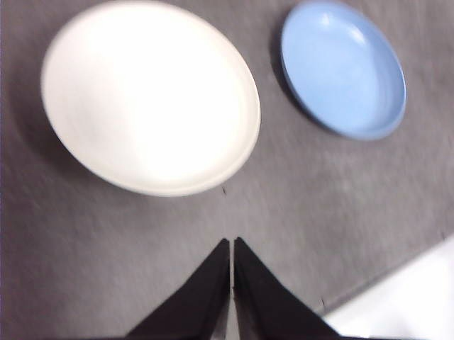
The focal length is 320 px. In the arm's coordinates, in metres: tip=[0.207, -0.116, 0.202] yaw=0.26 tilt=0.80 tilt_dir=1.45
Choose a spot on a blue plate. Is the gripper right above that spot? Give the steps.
Blue plate: pixel (342, 69)
Spot straight below the gripper: (158, 276)
Offset right in the picture: about 0.230 m
Offset up in the picture: about 0.278 m
Picture right, in the arm's axes = (cos(yaw), sin(yaw)) = (cos(0.26), sin(0.26)) = (0.966, 0.257)
Picture up, in the arm's axes = (-sin(yaw), cos(yaw)) = (-0.257, 0.966)
Move = offset right * picture right + offset up * picture up = 0.230 * (0.966, 0.257) + 0.278 * (-0.257, 0.966) = (0.151, 0.328) m
Target = tip + move = (0.207, -0.116) + (0.151, 0.328) = (0.358, 0.212) m
Distance to move = sqrt(0.151^2 + 0.328^2) = 0.361 m
Lined up (within 0.02 m)? 0.361 >= 0.02, so no
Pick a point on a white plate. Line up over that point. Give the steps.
White plate: pixel (150, 95)
Spot straight below the gripper: (158, 276)
Offset right in the picture: about -0.024 m
Offset up in the picture: about 0.172 m
Picture right, in the arm's axes = (cos(yaw), sin(yaw)) = (cos(0.26), sin(0.26)) = (0.966, 0.257)
Picture up, in the arm's axes = (-sin(yaw), cos(yaw)) = (-0.257, 0.966)
Move = offset right * picture right + offset up * picture up = -0.024 * (0.966, 0.257) + 0.172 * (-0.257, 0.966) = (-0.067, 0.160) m
Target = tip + move = (0.207, -0.116) + (-0.067, 0.160) = (0.140, 0.044) m
Distance to move = sqrt((-0.067)^2 + 0.160^2) = 0.173 m
Lined up to begin with (within 0.02 m)? 0.173 >= 0.02, so no
